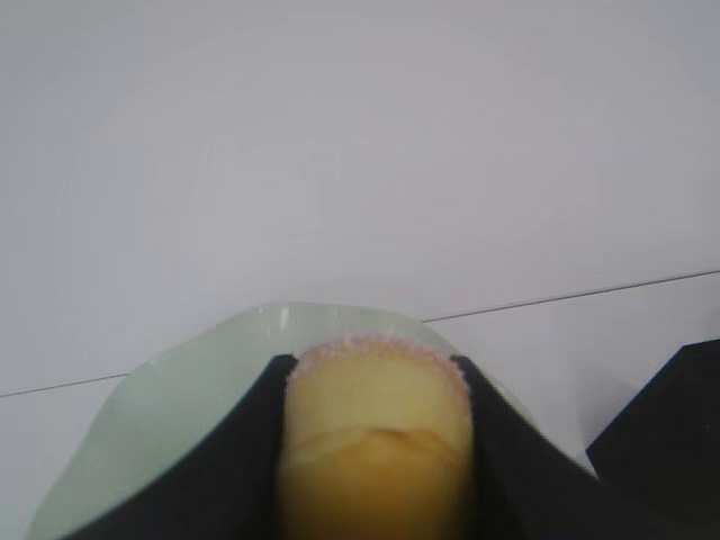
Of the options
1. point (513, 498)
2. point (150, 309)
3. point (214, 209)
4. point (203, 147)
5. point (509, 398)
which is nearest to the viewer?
point (513, 498)

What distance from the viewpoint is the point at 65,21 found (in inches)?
22.69

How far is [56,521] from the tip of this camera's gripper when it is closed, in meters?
0.178

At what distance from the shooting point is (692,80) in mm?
578

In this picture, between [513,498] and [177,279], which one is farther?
[177,279]

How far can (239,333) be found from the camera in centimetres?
28.0

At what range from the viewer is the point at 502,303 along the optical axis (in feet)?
1.217

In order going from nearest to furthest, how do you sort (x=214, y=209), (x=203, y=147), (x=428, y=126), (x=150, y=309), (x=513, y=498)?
(x=513, y=498), (x=150, y=309), (x=214, y=209), (x=203, y=147), (x=428, y=126)

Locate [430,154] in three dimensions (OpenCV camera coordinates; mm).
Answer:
(59, -83, 473)

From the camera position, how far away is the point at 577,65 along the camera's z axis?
22.97 inches

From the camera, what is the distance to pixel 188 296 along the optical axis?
0.359m

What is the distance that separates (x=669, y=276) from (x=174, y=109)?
0.421 metres

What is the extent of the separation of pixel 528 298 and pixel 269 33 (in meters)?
0.398

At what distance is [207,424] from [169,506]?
0.224 m

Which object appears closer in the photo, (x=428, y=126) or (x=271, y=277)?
(x=271, y=277)

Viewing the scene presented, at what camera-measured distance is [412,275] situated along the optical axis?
1.257ft

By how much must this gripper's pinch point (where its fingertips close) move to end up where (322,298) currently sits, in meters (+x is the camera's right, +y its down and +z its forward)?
(-0.028, -0.001, 0.243)

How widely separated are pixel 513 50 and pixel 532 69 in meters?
0.039

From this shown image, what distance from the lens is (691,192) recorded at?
18.03 inches

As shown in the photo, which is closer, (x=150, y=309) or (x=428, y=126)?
(x=150, y=309)

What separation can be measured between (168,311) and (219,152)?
0.525 feet

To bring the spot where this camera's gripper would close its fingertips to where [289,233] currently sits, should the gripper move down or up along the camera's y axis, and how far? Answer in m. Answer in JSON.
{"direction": "up", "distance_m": 0.045}

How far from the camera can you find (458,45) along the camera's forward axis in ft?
1.963

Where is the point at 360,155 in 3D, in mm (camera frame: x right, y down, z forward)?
(0, -81, 466)

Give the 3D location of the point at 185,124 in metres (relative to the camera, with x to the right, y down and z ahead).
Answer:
(-0.151, -0.110, 0.479)

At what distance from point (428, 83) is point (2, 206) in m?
0.378

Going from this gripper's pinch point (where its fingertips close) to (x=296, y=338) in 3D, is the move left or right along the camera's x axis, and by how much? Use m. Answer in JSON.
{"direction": "left", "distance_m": 0.035}
